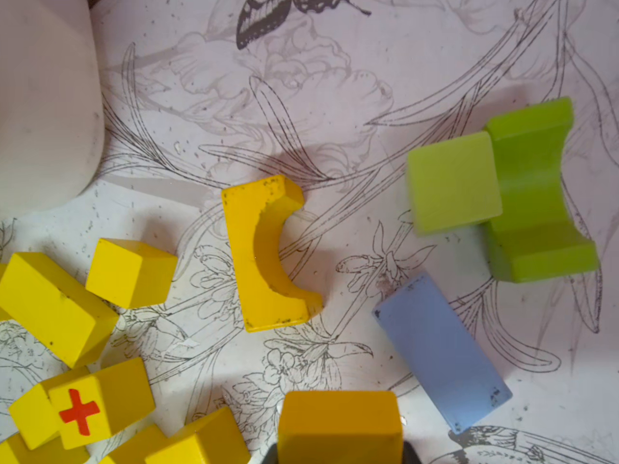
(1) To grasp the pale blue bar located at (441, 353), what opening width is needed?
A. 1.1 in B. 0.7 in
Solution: A
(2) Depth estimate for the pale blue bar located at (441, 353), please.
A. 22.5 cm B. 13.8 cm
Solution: B
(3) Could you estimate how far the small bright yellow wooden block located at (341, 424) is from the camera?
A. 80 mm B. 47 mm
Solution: A
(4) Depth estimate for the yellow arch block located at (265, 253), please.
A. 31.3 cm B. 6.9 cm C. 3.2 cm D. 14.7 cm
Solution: D
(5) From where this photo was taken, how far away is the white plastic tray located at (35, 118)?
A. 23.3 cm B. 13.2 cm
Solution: B
